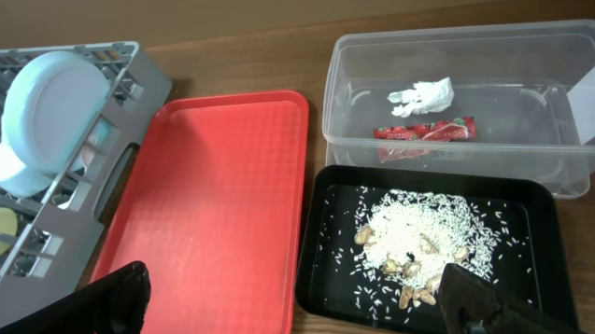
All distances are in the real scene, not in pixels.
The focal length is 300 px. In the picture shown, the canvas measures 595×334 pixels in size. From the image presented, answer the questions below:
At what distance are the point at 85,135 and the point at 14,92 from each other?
0.101 metres

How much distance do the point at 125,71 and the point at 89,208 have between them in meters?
0.234

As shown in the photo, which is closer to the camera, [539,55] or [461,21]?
[539,55]

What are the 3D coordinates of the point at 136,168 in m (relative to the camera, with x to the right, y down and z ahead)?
(-0.273, 0.002, 0.510)

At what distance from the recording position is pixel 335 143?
347mm

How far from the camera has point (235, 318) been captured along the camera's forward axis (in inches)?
14.65

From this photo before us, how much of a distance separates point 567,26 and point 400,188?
0.271 metres

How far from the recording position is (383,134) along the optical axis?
43.7cm

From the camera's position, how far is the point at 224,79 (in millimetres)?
592

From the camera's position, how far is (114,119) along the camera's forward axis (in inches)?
19.26

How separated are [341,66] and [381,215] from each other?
8.52 inches

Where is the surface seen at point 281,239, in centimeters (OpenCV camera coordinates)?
(-2.2, 9.8, 40.9)

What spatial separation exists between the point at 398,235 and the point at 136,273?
13.37 inches

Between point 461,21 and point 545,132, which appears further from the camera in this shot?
point 461,21

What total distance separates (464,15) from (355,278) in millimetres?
500

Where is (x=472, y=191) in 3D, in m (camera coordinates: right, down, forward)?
(0.219, 0.031, 0.380)

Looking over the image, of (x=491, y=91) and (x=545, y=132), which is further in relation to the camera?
(x=491, y=91)

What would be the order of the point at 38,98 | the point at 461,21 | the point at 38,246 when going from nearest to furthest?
the point at 38,98, the point at 38,246, the point at 461,21

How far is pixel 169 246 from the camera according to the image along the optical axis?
438 millimetres

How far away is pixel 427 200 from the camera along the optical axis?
39.4 cm

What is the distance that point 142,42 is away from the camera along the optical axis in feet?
2.283

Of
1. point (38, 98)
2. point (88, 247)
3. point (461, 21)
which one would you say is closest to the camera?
point (38, 98)

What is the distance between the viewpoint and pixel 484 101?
1.451 feet
